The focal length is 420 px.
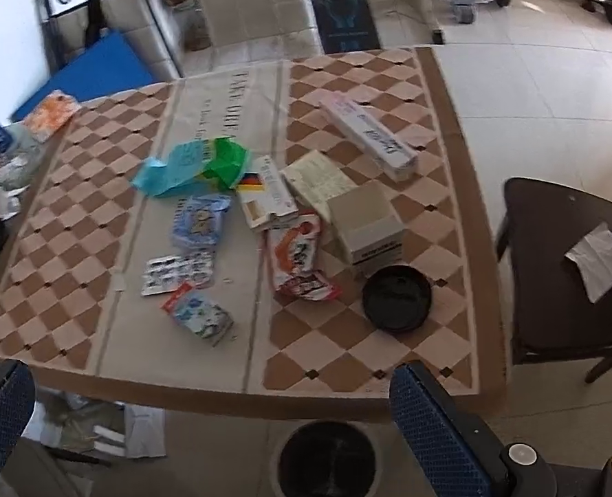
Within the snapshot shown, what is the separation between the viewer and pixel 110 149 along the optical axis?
77.4cm

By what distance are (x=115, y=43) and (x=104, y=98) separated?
402 mm

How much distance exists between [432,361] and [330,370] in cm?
12.2

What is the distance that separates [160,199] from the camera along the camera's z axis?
67.4cm

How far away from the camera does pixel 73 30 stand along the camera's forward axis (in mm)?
1154

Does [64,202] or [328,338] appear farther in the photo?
[64,202]

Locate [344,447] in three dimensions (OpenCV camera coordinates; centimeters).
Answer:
(11.5, 48.7, 97.3)

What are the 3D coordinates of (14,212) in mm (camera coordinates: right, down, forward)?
(-584, -74, 716)

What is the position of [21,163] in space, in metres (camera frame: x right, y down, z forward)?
(-0.615, -0.191, 0.771)

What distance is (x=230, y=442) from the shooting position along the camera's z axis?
44.63 inches

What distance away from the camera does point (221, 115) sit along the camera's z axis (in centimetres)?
76.8

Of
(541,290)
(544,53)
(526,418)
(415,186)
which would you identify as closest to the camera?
(415,186)

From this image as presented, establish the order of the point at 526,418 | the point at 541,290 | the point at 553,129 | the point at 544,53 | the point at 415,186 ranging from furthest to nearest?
the point at 544,53, the point at 553,129, the point at 526,418, the point at 541,290, the point at 415,186

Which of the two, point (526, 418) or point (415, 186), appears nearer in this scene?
point (415, 186)

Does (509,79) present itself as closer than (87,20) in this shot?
No

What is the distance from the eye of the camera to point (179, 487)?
3.497 feet

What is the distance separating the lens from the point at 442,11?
2.137 meters

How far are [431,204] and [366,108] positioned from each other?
0.751 ft

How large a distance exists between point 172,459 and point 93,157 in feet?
2.935

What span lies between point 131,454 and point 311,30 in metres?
1.558

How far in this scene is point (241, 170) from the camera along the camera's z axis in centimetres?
64.1

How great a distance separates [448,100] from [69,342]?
0.742 meters

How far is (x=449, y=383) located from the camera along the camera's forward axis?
1.506 ft
